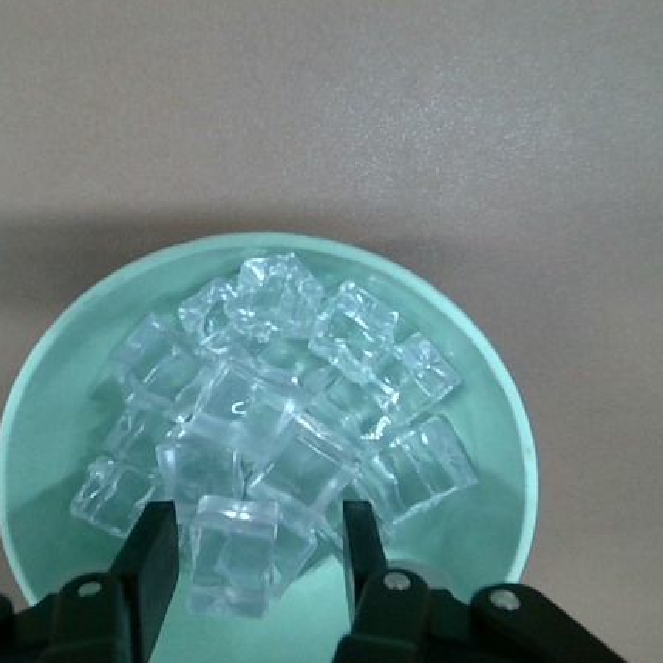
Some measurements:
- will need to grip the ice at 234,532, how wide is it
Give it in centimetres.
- Approximately 2.1 cm.
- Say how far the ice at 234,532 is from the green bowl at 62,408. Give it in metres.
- Approximately 0.056 m.
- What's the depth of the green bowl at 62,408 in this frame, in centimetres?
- Approximately 15.7 cm.
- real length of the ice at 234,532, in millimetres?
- Approximately 31 mm.
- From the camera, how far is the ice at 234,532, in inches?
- Approximately 6.1 in.
